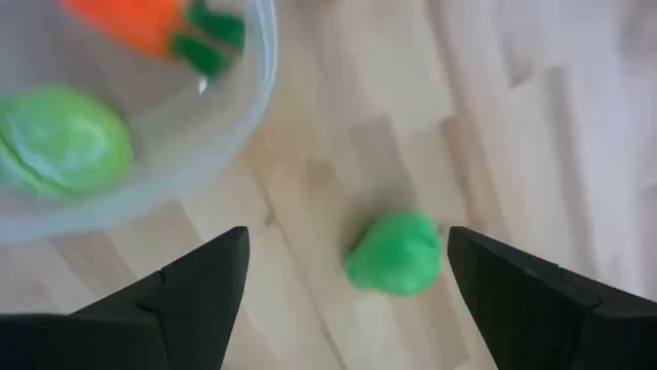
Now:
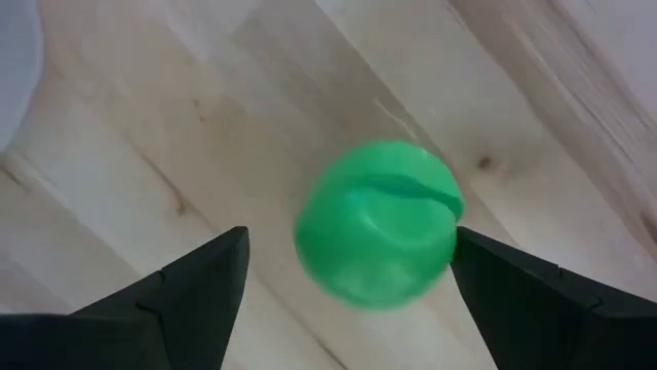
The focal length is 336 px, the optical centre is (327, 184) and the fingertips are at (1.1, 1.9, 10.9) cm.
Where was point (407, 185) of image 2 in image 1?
[431, 241]
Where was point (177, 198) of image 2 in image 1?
[269, 210]
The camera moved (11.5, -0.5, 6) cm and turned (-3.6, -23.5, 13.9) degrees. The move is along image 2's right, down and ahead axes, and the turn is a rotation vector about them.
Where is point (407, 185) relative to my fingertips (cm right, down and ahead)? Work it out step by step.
In image 1: (431, 241)
Lens distortion: small
Corrected for the turn = (431, 241) rotated by (3.6, 23.5, -13.9) degrees = (625, 178)
Disparity in x = 625 - 407 = 218 px
Pixels from centre = 625 - 327 = 298 px
Depth = (focal length * move right - pixels from centre * move ahead) / disparity = (336 * 11.5 - 298 * 6) / 218 = (3864 - 1788) / 218 = 2076 / 218 = 9.5 cm
Right of the camera = (x - centre x) * depth / focal length = (407 - 327) * 9.5 / 336 = 2.3 cm
Down from the camera = (y - centre y) * depth / focal length = (185 - 184) * 9.5 / 336 = 0.0 cm
From the fingertips = (right, down, depth) - fingertips = (2.3, 0.0, 9.5) - (1.1, 1.9, 10.9) = (1.2, -1.9, -1.4) cm
Between the fingers? no
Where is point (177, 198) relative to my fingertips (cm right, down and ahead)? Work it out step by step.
In image 1: (269, 210)
Lens distortion: small
Corrected for the turn = (269, 210) rotated by (3.6, 23.5, -13.9) degrees = (413, 185)
Disparity in x = 413 - 177 = 236 px
Pixels from centre = 413 - 327 = 86 px
Depth = (focal length * move right - pixels from centre * move ahead) / disparity = (336 * 11.5 - 86 * 6) / 236 = (3864 - 516) / 236 = 3348 / 236 = 14.2 cm
Right of the camera = (x - centre x) * depth / focal length = (177 - 327) * 14.2 / 336 = -6.3 cm
Down from the camera = (y - centre y) * depth / focal length = (198 - 184) * 14.2 / 336 = 0.6 cm
From the fingertips = (right, down, depth) - fingertips = (-6.3, 0.6, 14.2) - (1.1, 1.9, 10.9) = (-7.4, -1.3, 3.3) cm
Between the fingers? no
